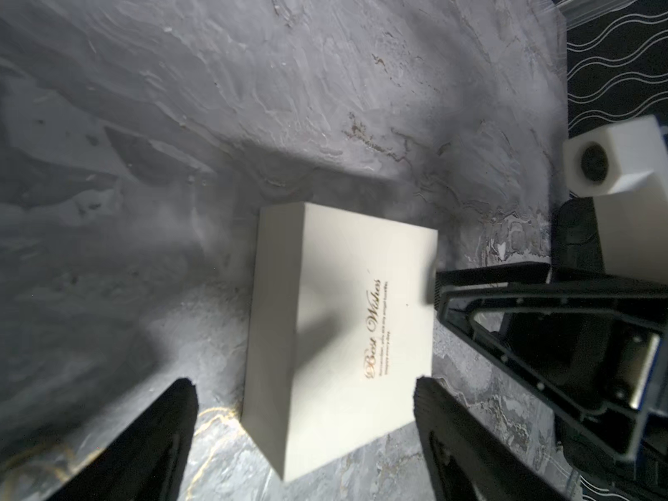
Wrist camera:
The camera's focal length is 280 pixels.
The box at (345,325) lies at roughly 11.6 cm from the camera.
In this image, the depth of the spot at (109,458) is roughly 6.0 cm.
As for the spot at (602,136) and the spot at (90,296), the farther away is the spot at (602,136).
